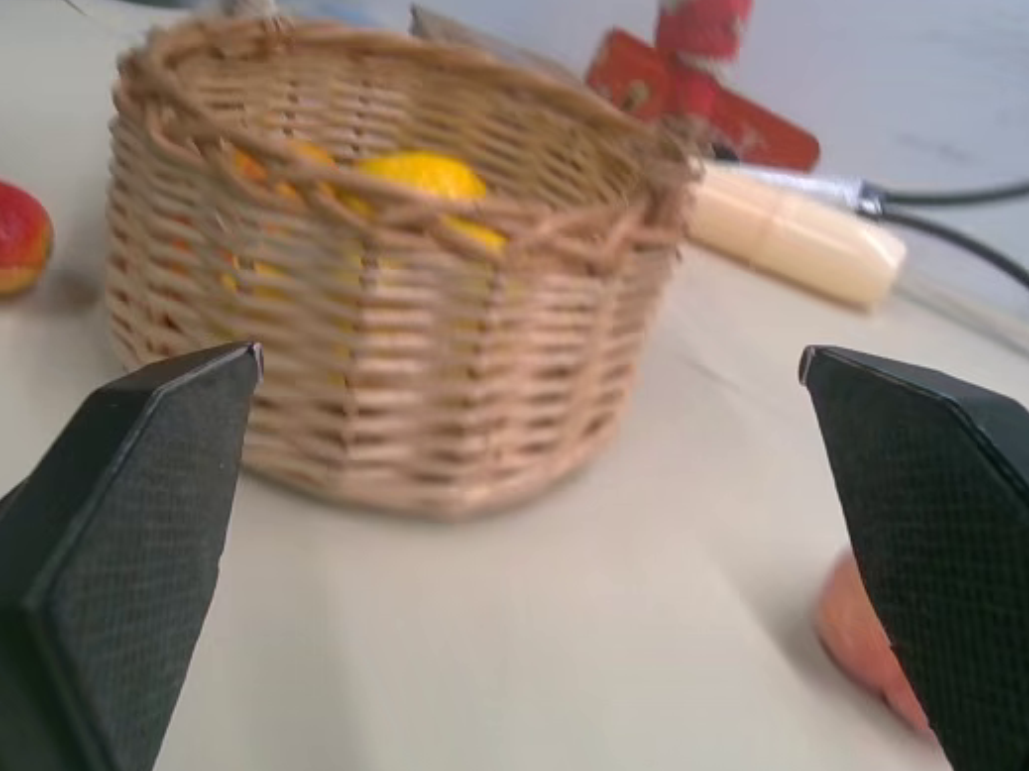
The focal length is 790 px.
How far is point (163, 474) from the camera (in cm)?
7.1
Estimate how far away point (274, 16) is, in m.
0.32
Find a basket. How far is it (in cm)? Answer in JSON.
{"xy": [449, 367], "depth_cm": 21.8}
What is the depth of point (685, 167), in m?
0.24
